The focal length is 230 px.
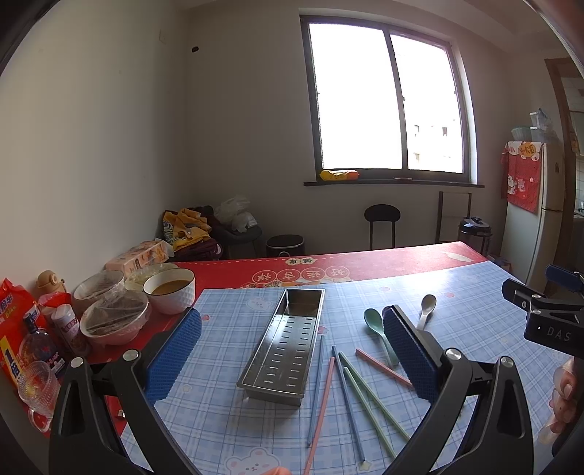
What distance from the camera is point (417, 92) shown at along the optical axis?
1.282m

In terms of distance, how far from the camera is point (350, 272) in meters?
0.648

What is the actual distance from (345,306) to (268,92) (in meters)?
1.369

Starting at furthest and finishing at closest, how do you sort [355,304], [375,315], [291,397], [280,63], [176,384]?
[280,63], [355,304], [375,315], [176,384], [291,397]

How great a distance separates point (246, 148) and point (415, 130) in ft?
4.216

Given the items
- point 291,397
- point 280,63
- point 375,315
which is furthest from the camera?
point 280,63

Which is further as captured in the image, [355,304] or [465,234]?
[465,234]

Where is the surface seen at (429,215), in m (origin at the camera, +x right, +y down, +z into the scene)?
(1.043, -0.210, 1.449)

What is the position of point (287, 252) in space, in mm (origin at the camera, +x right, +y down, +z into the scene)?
(-19, 55, 1297)

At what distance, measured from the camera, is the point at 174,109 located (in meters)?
1.085

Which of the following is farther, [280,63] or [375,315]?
[280,63]

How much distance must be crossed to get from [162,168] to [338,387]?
1.235 metres

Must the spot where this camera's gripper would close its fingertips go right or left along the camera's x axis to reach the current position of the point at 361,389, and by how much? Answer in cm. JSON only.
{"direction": "right", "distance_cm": 10.9}

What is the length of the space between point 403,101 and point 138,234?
1918 millimetres

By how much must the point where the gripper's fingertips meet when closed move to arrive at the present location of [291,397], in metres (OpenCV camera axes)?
(0.002, 0.166, 0.113)

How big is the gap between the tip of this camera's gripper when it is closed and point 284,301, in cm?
37.6

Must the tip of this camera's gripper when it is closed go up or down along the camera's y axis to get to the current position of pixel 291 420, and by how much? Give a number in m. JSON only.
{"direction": "down", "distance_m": 0.210}

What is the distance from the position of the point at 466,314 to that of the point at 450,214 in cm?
141.8

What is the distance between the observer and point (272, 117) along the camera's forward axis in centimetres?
128.2

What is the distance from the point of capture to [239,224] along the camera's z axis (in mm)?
1242

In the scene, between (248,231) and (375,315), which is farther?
(248,231)

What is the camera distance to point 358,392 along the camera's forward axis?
267 mm

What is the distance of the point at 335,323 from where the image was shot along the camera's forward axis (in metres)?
0.439

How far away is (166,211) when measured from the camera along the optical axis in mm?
1059

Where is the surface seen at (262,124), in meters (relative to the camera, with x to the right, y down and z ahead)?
(-0.175, -0.760, 1.294)

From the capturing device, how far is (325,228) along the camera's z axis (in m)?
1.486

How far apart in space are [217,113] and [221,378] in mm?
1483
